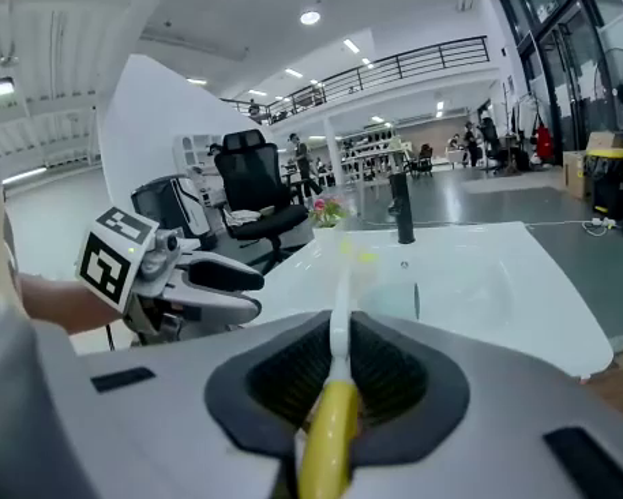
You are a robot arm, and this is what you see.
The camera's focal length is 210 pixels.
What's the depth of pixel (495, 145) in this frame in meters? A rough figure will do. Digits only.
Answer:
2.6
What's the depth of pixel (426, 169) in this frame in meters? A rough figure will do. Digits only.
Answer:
4.4
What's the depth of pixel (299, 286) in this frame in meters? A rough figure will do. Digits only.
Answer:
0.5
